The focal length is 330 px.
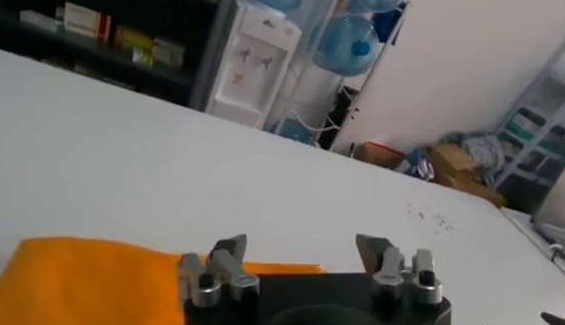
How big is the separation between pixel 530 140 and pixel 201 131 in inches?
100.15

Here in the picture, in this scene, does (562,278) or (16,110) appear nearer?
(16,110)

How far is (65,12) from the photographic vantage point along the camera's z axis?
1462mm

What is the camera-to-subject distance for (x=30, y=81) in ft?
1.544

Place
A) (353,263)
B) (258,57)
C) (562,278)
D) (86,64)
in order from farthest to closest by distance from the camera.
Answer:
(86,64) > (258,57) > (562,278) > (353,263)

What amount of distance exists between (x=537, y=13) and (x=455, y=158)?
99.7 cm

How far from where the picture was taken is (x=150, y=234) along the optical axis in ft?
1.119

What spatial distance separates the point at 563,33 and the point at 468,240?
7.567ft

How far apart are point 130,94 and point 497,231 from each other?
0.789m

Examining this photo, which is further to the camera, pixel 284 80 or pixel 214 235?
pixel 284 80

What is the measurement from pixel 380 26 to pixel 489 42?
0.969 metres

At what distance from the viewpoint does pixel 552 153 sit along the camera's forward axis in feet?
7.789

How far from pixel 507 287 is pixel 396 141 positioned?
6.355 feet

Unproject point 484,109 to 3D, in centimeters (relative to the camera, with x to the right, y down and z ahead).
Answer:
(145.3, -38.2, 234.7)

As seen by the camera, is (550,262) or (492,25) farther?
(492,25)

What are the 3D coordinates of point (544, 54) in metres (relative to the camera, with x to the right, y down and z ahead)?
(1.751, -0.722, 2.166)

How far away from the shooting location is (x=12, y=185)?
0.323m

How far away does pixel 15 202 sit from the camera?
0.308 metres

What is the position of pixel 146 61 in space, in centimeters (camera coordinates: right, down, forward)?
(-61.7, -45.8, 152.1)

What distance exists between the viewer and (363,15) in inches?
62.29

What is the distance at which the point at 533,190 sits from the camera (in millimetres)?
2525

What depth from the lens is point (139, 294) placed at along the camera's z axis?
26.8cm

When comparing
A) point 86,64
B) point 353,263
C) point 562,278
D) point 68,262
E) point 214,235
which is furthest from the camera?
point 86,64
